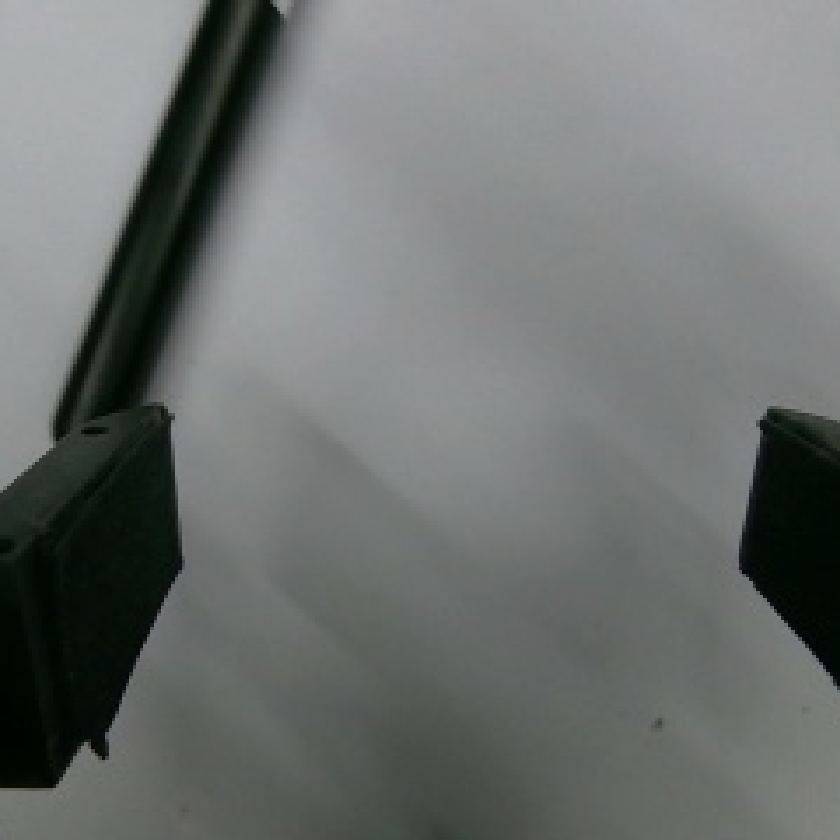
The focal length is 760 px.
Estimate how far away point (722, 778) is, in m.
0.119
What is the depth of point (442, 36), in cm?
12.1
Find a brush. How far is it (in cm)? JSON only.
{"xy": [162, 218], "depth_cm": 11.6}
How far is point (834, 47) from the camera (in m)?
0.120
